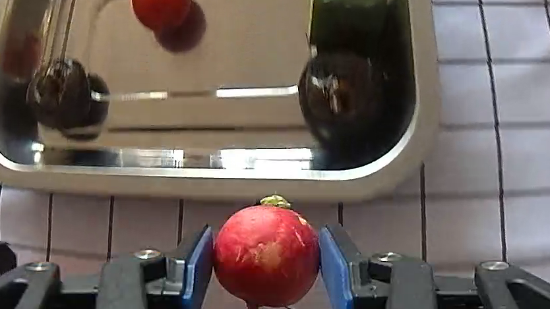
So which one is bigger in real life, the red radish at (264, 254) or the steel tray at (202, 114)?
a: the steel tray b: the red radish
a
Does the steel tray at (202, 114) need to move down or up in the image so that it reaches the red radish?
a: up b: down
b
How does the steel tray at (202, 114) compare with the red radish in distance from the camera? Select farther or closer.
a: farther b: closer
a
